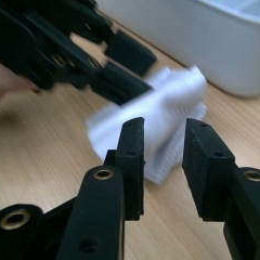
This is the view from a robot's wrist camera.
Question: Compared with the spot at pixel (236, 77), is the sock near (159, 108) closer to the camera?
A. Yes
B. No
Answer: A.

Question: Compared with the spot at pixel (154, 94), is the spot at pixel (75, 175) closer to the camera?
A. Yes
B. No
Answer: B.

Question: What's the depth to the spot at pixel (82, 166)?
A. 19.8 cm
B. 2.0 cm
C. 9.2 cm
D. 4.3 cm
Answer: A.

